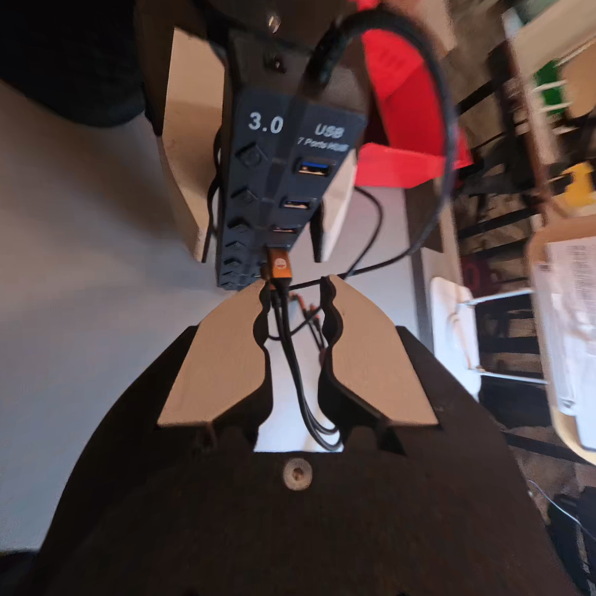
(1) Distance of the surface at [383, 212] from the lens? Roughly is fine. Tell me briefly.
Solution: Around 44 centimetres.
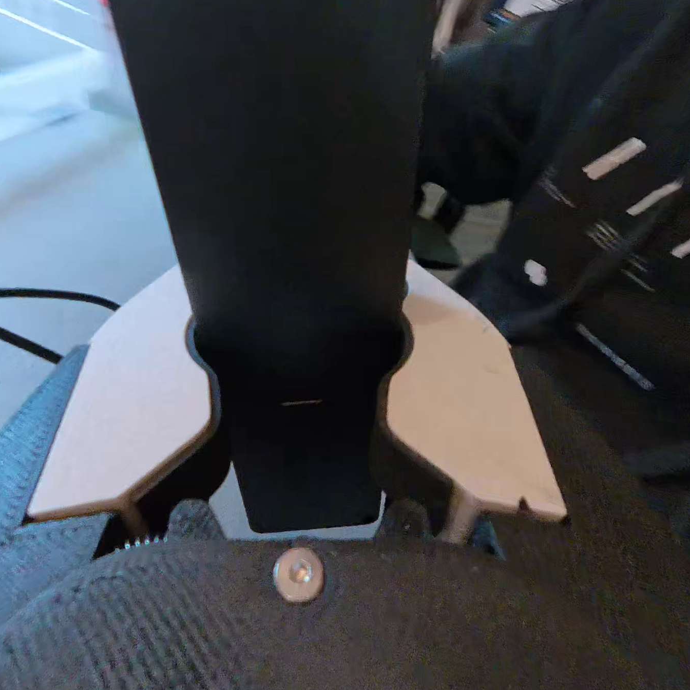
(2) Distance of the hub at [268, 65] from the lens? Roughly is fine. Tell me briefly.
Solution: Around 5 centimetres.
